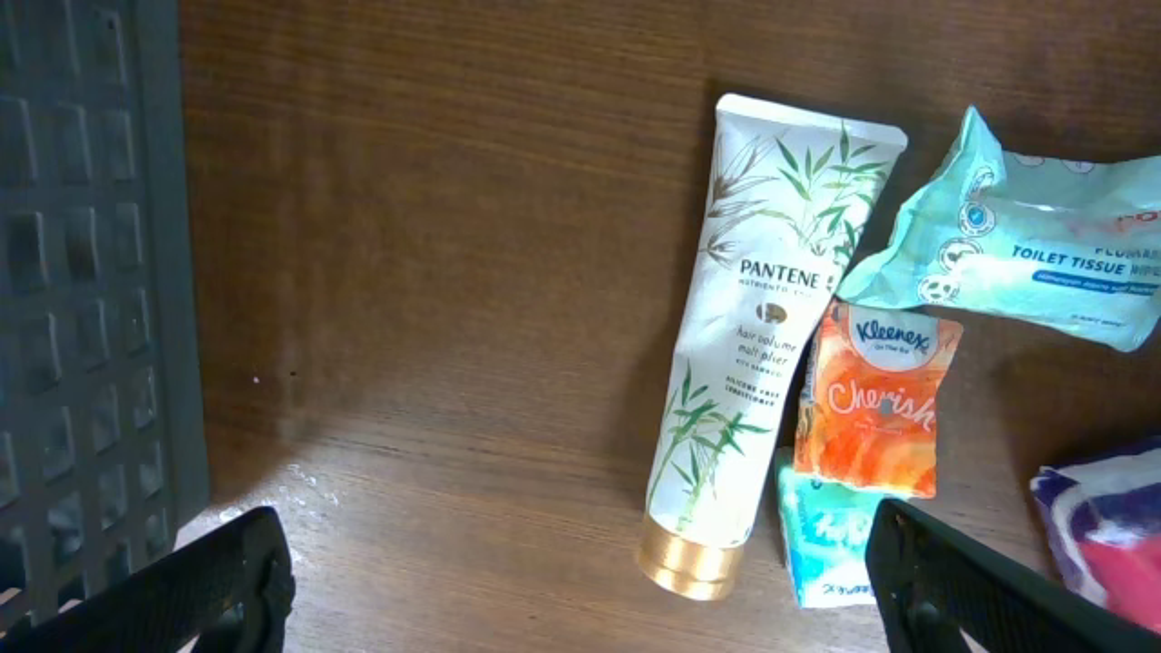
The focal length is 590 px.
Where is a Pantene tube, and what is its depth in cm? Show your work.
Position in the image: (804, 162)
Opposite edges: (716, 597), (814, 113)
Span in the image = √((814 - 716)² + (597 - 113)²) = 494 px
True span ≈ 21.2 cm
Distance from the camera = focal length × true span / span in the image = 590 × 21.2 / 494 = 25.3 cm
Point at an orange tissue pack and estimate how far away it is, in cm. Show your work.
Position in the image: (884, 350)
Opposite edges: (860, 489), (891, 310)
Span in the image = √((891 - 860)² + (489 - 310)²) = 182 px
True span ≈ 7.4 cm
Distance from the camera = focal length × true span / span in the image = 590 × 7.4 / 182 = 24.0 cm
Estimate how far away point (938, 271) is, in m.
0.221
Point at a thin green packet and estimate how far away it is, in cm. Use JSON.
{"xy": [1025, 238], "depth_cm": 21.0}
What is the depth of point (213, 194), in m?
0.292
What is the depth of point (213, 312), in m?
0.308
